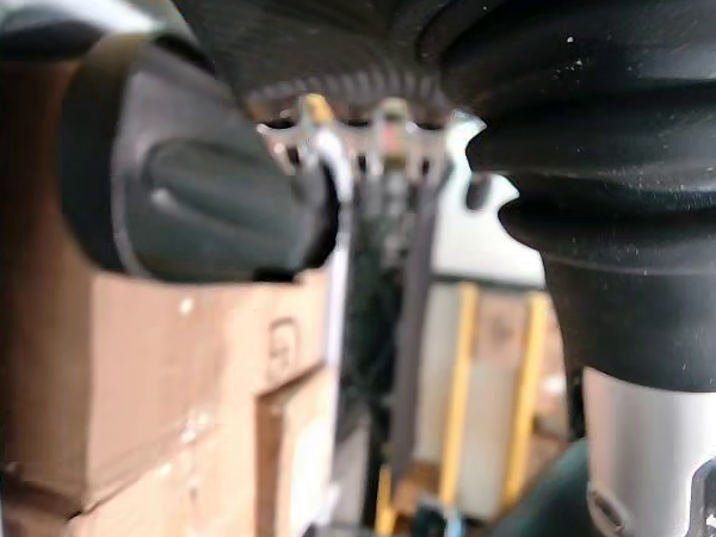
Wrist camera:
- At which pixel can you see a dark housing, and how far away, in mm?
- (320, 32), 79 millimeters
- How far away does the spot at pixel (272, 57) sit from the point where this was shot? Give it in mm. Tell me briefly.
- Approximately 89 millimeters.
